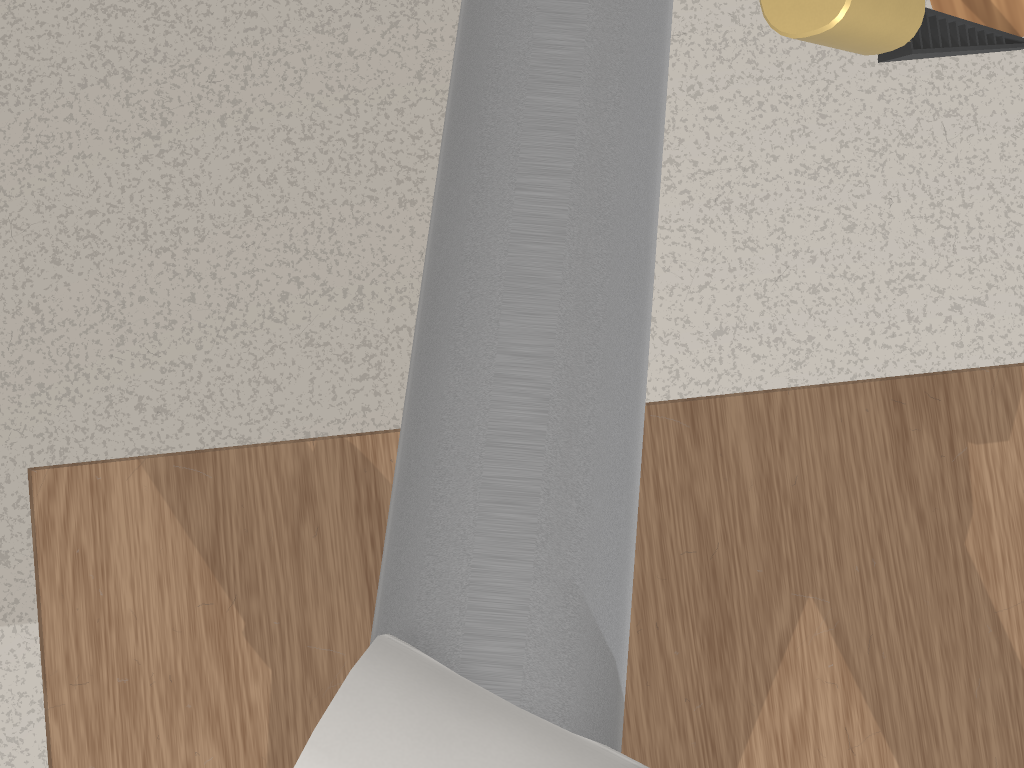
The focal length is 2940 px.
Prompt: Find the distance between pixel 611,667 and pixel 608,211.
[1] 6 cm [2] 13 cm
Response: [2]

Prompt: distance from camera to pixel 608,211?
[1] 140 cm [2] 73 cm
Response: [2]

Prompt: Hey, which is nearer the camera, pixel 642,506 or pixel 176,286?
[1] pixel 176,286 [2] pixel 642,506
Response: [2]

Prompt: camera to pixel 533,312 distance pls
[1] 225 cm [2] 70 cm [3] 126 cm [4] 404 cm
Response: [2]

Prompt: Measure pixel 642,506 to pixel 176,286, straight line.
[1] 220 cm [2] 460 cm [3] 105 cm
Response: [3]

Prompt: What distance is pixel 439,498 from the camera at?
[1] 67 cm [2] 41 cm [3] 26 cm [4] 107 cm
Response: [1]

